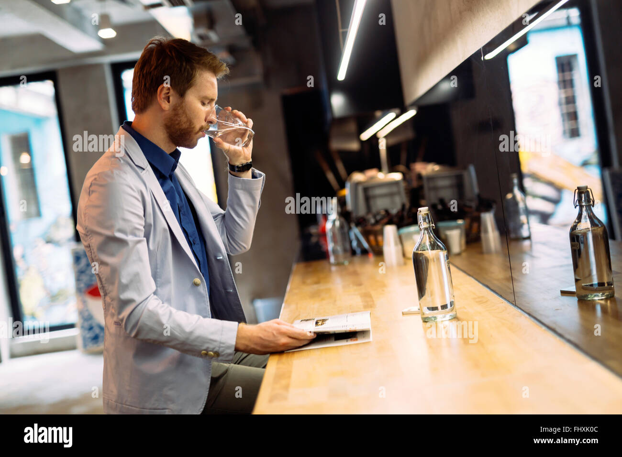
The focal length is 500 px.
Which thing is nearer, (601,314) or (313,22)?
(601,314)

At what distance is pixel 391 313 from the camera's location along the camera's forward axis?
1.45 meters

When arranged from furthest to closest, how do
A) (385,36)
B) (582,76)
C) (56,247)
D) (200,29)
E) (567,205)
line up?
(56,247)
(200,29)
(385,36)
(567,205)
(582,76)

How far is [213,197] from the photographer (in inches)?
225

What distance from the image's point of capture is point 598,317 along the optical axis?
1.00 metres

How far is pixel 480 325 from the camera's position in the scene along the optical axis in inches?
47.4

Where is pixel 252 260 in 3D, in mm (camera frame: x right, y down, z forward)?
(-669, 369, 5668)

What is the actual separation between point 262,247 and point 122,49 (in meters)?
2.53

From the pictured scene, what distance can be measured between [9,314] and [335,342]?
200 inches

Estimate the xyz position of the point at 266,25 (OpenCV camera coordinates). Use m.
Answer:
(-0.50, -2.27, 5.54)

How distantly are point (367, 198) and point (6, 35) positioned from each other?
161 inches

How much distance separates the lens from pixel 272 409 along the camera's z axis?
2.83ft

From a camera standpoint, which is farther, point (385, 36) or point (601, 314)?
point (385, 36)

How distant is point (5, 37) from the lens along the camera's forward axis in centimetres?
493

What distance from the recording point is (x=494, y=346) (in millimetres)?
1034

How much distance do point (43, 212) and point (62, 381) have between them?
6.42 ft

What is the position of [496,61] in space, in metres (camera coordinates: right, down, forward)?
(0.48, -0.43, 1.28)

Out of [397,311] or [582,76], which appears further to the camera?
[397,311]

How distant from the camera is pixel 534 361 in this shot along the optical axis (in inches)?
36.4

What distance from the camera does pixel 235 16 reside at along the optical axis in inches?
153

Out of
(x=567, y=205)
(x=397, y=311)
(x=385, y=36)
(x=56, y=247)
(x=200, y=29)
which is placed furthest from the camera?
(x=56, y=247)

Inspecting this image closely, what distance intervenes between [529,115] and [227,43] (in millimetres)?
3834

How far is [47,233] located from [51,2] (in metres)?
2.37
